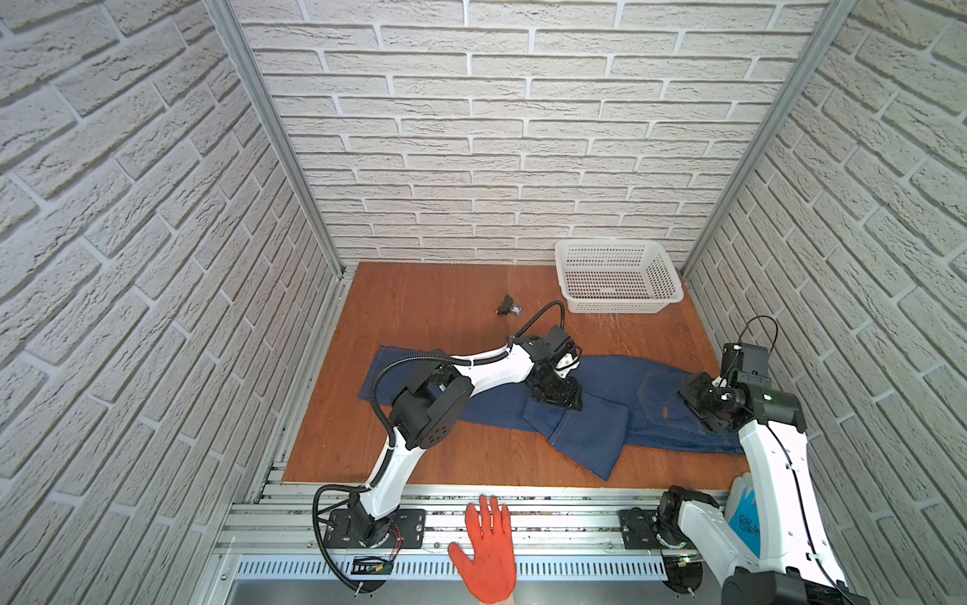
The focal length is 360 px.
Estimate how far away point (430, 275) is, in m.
1.232
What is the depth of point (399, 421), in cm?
55.9
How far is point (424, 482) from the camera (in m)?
0.819
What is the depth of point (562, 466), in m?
0.842
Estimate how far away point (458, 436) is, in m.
0.883
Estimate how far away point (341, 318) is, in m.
1.115
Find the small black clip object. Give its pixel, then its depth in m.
(507, 307), 1.121 m
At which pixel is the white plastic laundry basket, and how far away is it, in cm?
(594, 276), 123.4 cm
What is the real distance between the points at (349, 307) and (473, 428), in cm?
55.4
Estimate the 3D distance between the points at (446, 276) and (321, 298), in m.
0.411
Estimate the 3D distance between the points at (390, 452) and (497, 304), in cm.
65.4
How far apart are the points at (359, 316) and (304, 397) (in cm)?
27.5
